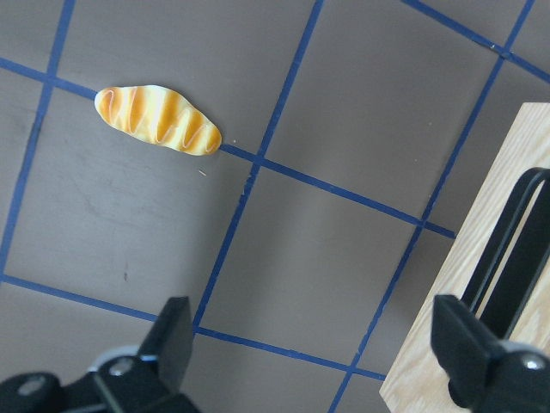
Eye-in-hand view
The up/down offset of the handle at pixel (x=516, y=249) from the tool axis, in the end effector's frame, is 0.023 metres down.
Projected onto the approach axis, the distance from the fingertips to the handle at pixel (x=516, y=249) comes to 0.141 metres.
